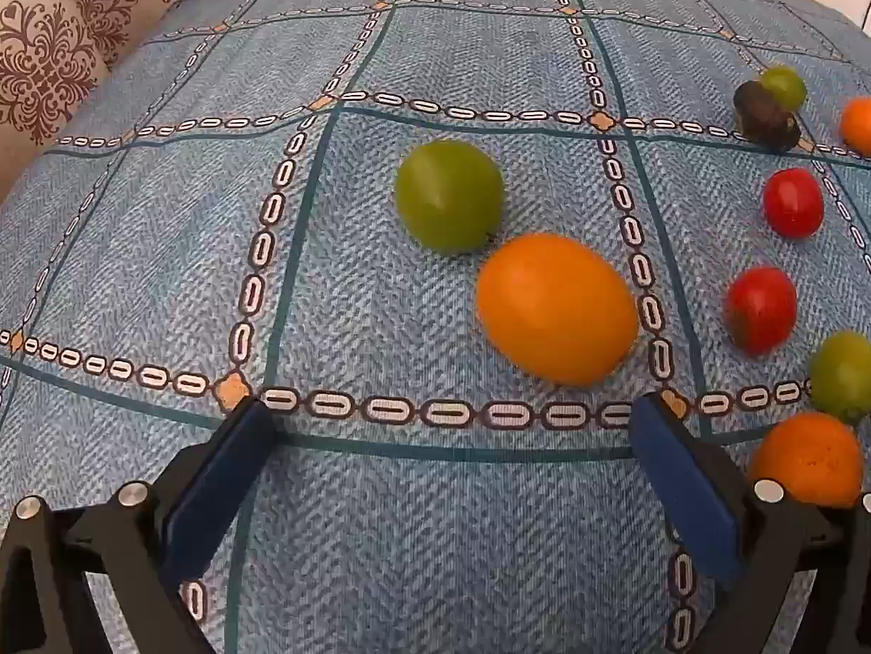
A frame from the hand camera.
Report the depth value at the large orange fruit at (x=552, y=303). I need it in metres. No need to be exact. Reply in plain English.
The depth of the large orange fruit at (x=552, y=303) is 0.10 m.
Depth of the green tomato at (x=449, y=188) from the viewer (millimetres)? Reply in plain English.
The green tomato at (x=449, y=188) lies at roughly 122 mm from the camera.
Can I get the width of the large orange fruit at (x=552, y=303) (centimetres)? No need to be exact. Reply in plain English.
The breadth of the large orange fruit at (x=552, y=303) is about 4 cm.
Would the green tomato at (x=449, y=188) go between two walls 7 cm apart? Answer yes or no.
yes
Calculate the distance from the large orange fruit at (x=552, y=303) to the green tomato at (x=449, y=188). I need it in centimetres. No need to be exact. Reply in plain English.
Measured in 3D, the distance from the large orange fruit at (x=552, y=303) to the green tomato at (x=449, y=188) is 5 cm.
